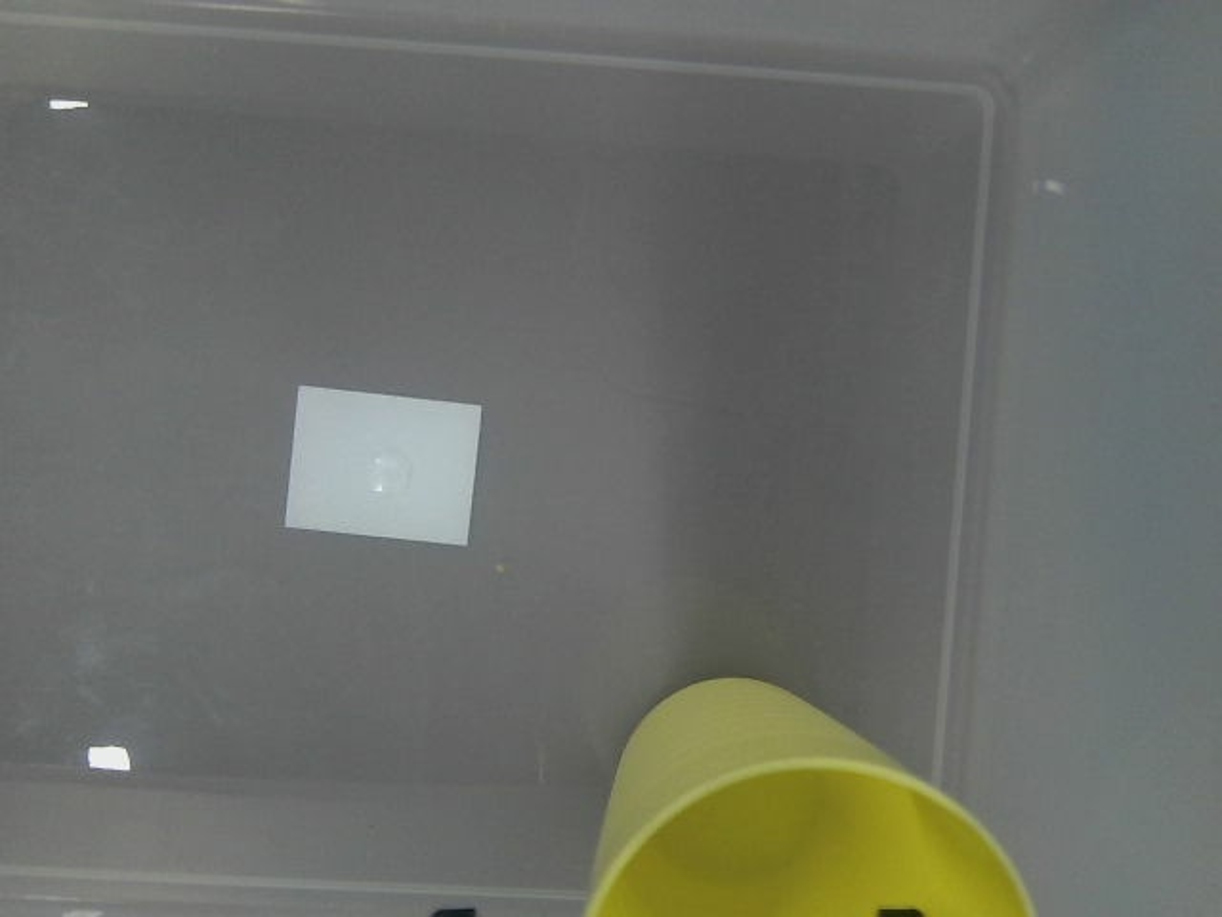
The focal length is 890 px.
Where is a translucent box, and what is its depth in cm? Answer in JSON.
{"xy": [1070, 478], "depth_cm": 22.5}
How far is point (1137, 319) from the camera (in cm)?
22.5
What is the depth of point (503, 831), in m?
0.224
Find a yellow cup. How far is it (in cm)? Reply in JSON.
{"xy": [804, 814], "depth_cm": 21.9}
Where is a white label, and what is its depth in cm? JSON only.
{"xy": [380, 467], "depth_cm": 22.0}
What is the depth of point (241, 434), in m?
0.218
